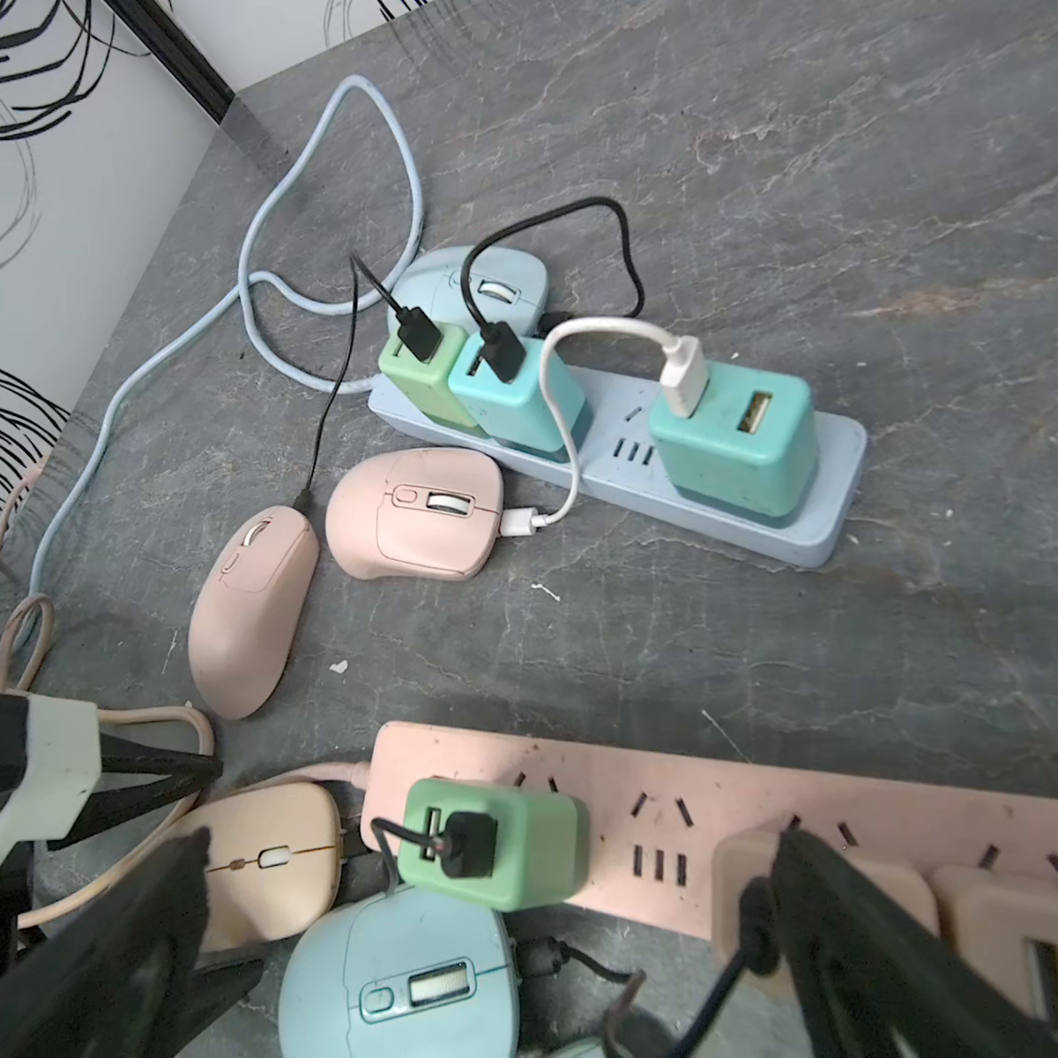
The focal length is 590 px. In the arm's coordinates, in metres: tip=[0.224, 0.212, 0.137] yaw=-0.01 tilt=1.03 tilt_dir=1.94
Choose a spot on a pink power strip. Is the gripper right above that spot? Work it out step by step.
Pink power strip: pixel (672, 797)
Spot straight below the gripper: (677, 853)
Error right in the image: about 0.000 m
Error up in the image: about 0.014 m
Image right, in the arm's axes = (cos(yaw), sin(yaw)) = (cos(-0.01), sin(-0.01)) = (1.000, -0.010)
Image up, in the arm's axes = (-sin(yaw), cos(yaw)) = (0.010, 1.000)
Move = error right * image right + error up * image up = 0.000 * (1.000, -0.010) + 0.014 * (0.010, 1.000) = (0.000, 0.014) m
Target = tip + move = (0.224, 0.212) + (0.000, 0.014) = (0.224, 0.226) m
Length of the move = sqrt(0.000^2 + 0.014^2) = 0.014 m
Lined up (within 0.02 m)? 0.014 < 0.02, so yes
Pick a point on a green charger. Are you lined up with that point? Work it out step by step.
Green charger: pixel (493, 846)
Spot straight below the gripper: (677, 853)
Error right in the image: about -0.033 m
Error up in the image: about 0.001 m
Image right, in the arm's axes = (cos(yaw), sin(yaw)) = (cos(-0.01), sin(-0.01)) = (1.000, -0.010)
Image up, in the arm's axes = (-sin(yaw), cos(yaw)) = (0.010, 1.000)
Move = error right * image right + error up * image up = -0.033 * (1.000, -0.010) + 0.001 * (0.010, 1.000) = (-0.033, 0.001) m
Target = tip + move = (0.224, 0.212) + (-0.033, 0.001) = (0.191, 0.213) m
Length of the move = sqrt((-0.033)^2 + 0.001^2) = 0.033 m
Lined up (within 0.02 m)? 0.033 >= 0.02, so no
